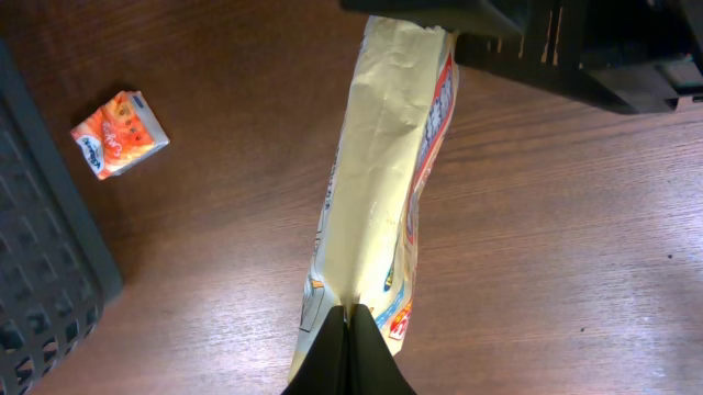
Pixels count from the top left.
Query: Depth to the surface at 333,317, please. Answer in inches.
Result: 3 inches.
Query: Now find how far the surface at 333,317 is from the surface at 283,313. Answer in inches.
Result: 12 inches.
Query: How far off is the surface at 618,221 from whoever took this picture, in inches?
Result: 11 inches.
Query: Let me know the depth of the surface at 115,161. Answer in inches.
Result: 13 inches.
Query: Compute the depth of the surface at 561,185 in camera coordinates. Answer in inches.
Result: 11 inches.
